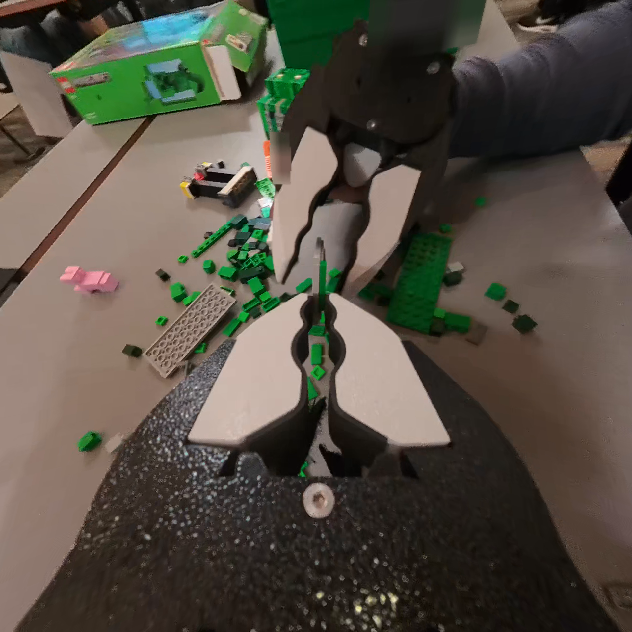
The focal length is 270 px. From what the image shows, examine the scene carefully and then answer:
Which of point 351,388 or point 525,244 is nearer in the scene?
point 351,388

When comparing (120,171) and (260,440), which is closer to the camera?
(260,440)

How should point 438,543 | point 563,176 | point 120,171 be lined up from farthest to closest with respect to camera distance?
point 120,171
point 563,176
point 438,543

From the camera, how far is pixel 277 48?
0.55 m

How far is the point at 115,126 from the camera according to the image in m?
0.47

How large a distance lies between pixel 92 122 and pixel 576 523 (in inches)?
30.96

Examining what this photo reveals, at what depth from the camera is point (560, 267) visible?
20.3 cm

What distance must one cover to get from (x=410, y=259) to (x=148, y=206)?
322 millimetres

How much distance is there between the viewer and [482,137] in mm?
235

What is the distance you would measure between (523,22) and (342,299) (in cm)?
317.4

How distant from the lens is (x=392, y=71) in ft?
0.48

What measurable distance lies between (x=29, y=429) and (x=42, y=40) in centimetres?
272.2

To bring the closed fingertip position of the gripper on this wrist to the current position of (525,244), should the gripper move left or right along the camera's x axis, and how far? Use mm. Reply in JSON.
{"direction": "right", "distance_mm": 173}

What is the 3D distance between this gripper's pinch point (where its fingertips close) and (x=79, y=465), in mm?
205

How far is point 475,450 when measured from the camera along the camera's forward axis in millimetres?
62

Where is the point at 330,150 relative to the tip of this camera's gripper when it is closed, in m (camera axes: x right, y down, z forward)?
(0.009, -0.089, 0.013)

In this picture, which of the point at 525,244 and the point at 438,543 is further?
the point at 525,244

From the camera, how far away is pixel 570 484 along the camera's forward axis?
5.52 inches

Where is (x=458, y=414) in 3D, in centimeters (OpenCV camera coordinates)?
(3.8, 2.6, 7.0)

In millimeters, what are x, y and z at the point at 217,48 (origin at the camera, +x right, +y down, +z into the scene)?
(-142, -387, 384)

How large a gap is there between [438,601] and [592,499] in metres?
0.17

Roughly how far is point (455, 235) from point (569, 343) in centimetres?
11.6

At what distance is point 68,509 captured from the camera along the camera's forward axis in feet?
0.57

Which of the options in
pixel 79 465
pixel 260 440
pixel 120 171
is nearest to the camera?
pixel 260 440

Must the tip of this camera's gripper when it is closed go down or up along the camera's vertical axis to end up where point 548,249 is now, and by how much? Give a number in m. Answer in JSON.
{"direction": "up", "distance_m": 0.044}

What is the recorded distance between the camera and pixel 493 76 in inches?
8.25

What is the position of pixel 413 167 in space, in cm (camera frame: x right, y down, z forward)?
(5.8, -8.9, 15.8)
